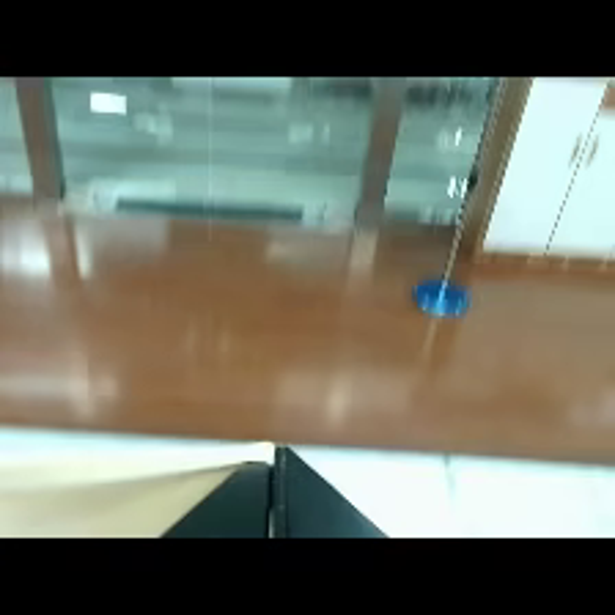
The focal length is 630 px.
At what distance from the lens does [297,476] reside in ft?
0.57
